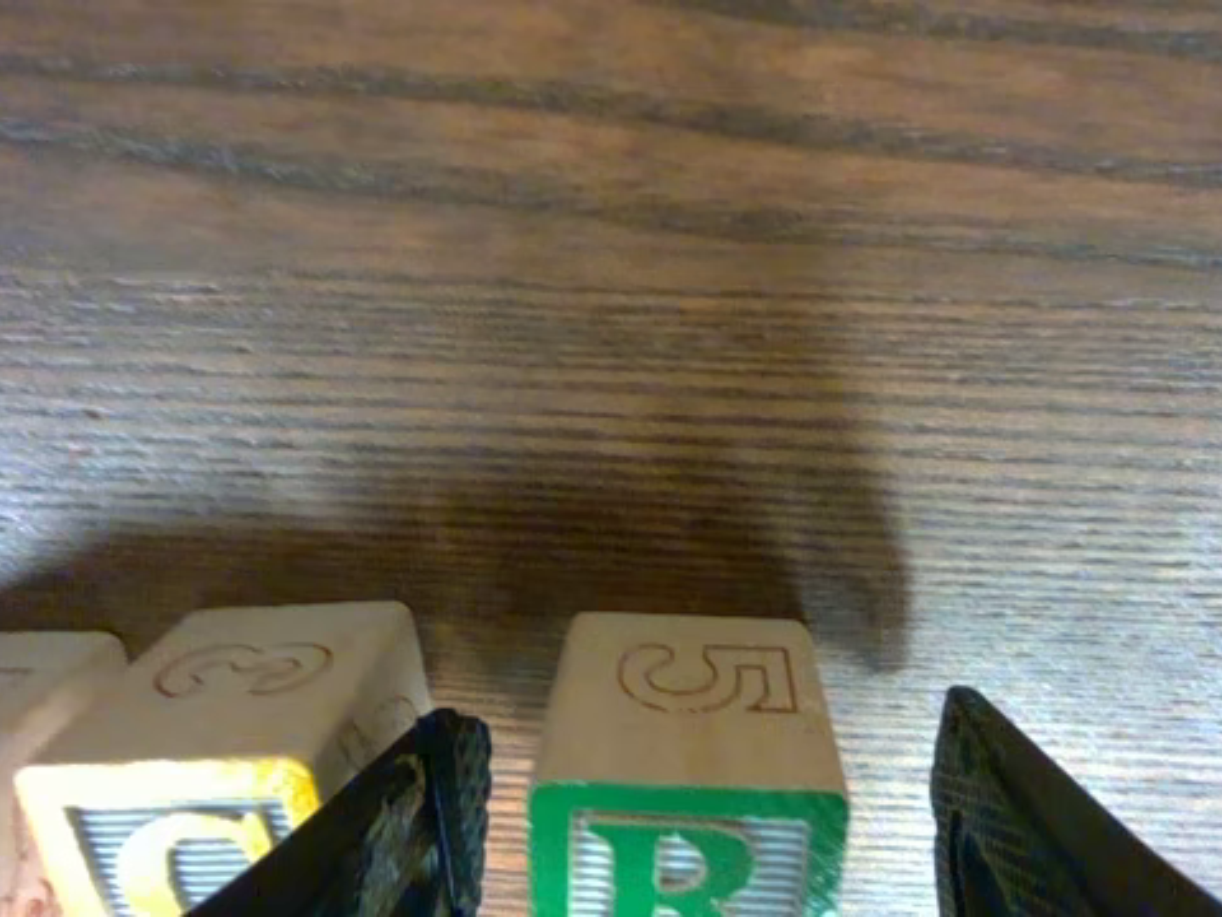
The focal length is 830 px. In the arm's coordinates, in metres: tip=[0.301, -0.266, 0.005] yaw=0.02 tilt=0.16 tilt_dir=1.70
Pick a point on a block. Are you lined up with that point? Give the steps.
Block: at (688, 806)
Spot straight below the gripper: (672, 753)
Offset right in the picture ≈ 0.002 m
Offset up in the picture ≈ 0.007 m (as if seen from straight overhead; perspective puts the point's pixel below the landing spot)
Picture right, in the arm's axes = (cos(yaw), sin(yaw)) = (cos(0.02), sin(0.02)) = (1.000, 0.020)
Picture up, in the arm's axes = (-sin(yaw), cos(yaw)) = (-0.020, 1.000)
Move = offset right * picture right + offset up * picture up = 0.002 * (1.000, 0.020) + 0.007 * (-0.020, 1.000) = (0.002, 0.007) m
New position = tip + move = (0.301, -0.266) + (0.002, 0.007) = (0.303, -0.259) m
Length of the move = sqrt(0.002^2 + 0.007^2) = 0.007 m
Lined up (within 0.02 m)? 0.007 < 0.02, so yes
